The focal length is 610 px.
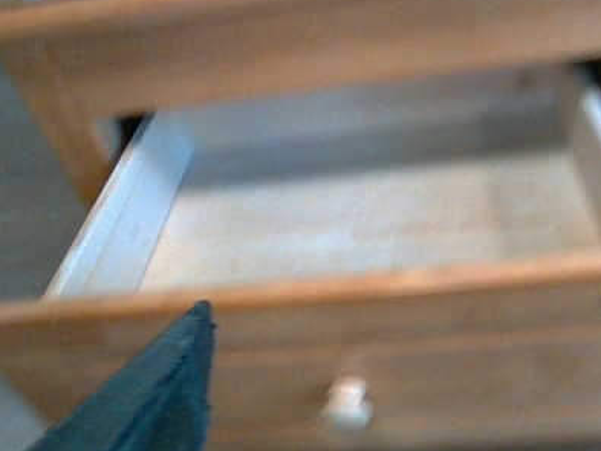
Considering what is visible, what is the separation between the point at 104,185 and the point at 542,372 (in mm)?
347

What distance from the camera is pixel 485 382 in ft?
1.000

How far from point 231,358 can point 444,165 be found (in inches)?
10.00

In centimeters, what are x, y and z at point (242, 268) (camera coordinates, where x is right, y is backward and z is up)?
(-4.1, -45.1, -3.0)

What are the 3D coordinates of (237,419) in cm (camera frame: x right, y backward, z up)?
(-3.4, -34.9, -10.7)

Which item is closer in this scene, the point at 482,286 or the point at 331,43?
the point at 482,286

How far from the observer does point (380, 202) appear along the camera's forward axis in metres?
0.469

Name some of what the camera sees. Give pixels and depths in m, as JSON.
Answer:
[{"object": "drawer", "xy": [369, 298], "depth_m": 0.271}]

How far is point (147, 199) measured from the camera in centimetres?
48.2

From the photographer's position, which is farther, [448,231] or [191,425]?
[448,231]

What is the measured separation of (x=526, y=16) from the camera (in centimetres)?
35.0

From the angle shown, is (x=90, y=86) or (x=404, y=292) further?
(x=90, y=86)

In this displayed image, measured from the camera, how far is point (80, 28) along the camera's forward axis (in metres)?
0.381

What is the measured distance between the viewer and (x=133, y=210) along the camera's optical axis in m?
0.460

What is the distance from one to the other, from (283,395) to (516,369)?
0.394 ft

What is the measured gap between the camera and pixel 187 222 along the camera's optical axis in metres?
0.503

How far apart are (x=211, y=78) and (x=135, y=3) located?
0.068 meters

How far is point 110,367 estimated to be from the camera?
32.5 cm
